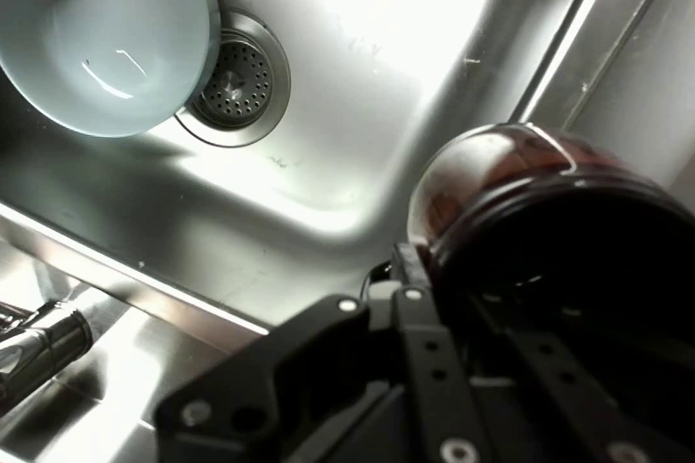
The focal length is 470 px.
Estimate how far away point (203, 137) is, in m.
0.441
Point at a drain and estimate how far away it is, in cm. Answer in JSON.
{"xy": [237, 84], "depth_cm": 42.2}
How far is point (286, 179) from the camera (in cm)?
44.0
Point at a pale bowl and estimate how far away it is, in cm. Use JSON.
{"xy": [101, 70], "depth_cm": 42.9}
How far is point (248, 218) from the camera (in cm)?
44.6
